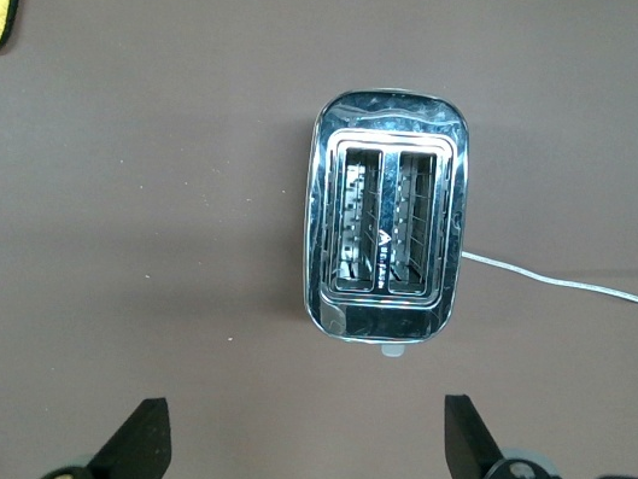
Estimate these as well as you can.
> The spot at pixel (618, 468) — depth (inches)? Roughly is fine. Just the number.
26
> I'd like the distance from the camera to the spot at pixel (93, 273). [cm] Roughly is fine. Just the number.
65
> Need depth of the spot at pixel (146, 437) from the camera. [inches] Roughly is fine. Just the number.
5
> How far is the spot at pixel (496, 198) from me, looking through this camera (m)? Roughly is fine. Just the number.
0.62
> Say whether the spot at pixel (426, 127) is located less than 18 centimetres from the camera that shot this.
no
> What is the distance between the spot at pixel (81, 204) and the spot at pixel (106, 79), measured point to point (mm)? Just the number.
169
